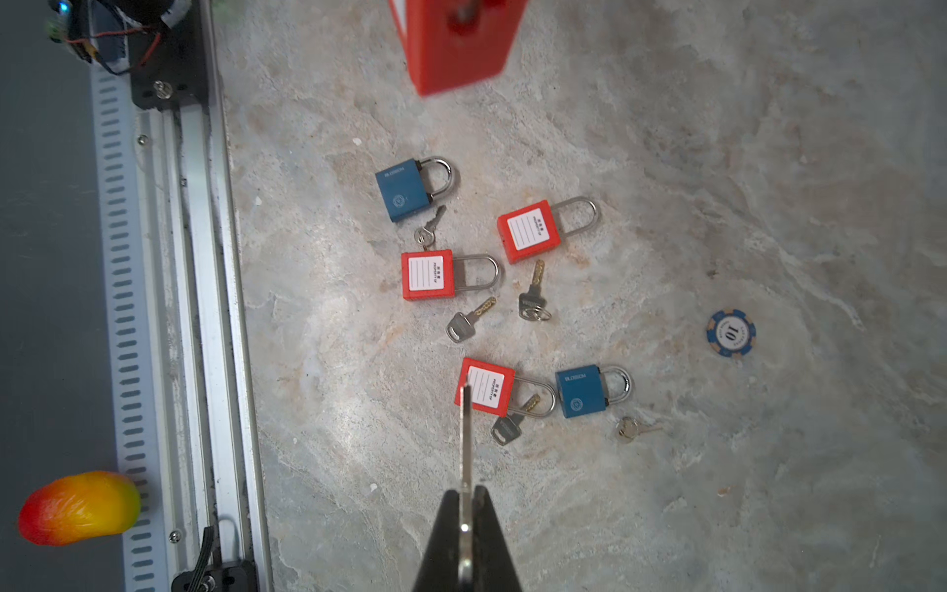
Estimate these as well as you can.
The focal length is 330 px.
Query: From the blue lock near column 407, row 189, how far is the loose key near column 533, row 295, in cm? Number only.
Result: 14.6
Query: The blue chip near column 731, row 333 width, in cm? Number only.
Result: 4.2
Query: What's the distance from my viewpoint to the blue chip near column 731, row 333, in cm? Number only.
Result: 29.1
